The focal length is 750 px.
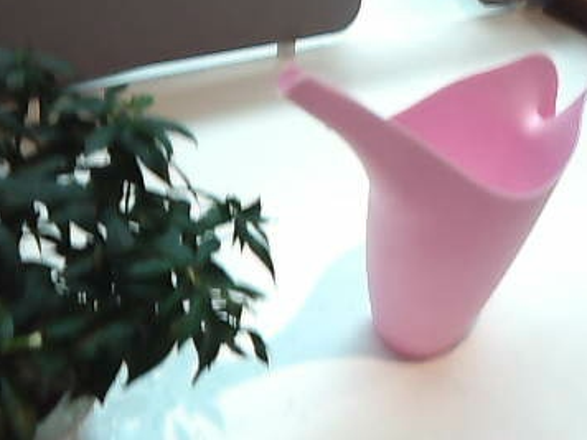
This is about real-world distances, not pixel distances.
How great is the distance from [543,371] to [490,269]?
0.457 ft

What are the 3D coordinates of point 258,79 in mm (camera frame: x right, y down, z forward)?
(-43, -172, 930)

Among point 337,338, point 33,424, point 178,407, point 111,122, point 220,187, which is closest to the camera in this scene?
point 33,424

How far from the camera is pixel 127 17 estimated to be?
820 millimetres

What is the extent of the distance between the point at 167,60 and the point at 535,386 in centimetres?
54.9

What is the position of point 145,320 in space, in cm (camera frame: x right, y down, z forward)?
(-5.1, 3.5, 26.2)

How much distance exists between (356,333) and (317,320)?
1.40 inches

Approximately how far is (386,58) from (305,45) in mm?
109

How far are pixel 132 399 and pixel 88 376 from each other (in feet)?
1.044

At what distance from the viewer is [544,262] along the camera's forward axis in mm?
717

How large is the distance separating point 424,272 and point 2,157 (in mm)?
313

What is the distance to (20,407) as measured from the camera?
0.212 metres

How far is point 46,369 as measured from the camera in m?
0.227

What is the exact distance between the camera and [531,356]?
2.044 feet

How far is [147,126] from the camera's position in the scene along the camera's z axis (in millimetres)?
307

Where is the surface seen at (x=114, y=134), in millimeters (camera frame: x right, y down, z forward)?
(-69, -33, 292)

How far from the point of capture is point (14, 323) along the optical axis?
0.231 meters

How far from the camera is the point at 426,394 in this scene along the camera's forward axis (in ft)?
1.914

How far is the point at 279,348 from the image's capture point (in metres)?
0.607

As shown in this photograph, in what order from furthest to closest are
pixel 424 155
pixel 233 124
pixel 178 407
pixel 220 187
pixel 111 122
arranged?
1. pixel 233 124
2. pixel 220 187
3. pixel 178 407
4. pixel 424 155
5. pixel 111 122

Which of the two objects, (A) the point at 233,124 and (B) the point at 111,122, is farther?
(A) the point at 233,124

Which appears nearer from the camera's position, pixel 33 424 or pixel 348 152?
pixel 33 424

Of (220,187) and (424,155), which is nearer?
(424,155)
